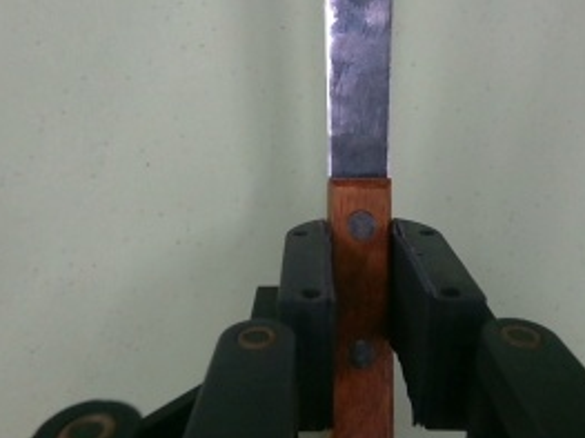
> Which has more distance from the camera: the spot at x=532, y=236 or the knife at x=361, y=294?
The spot at x=532, y=236.
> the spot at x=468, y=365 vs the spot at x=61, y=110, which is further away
The spot at x=61, y=110 is the farther one.
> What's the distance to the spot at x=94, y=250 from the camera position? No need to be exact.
Depth: 12 centimeters.
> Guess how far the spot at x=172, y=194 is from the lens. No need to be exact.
It's about 13 centimeters away.
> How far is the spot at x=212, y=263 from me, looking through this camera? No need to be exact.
Close to 13 centimeters.
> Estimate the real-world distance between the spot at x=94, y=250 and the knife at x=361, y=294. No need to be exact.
That's roughly 7 centimeters.
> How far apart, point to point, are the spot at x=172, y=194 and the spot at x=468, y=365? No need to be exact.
Roughly 8 centimeters.
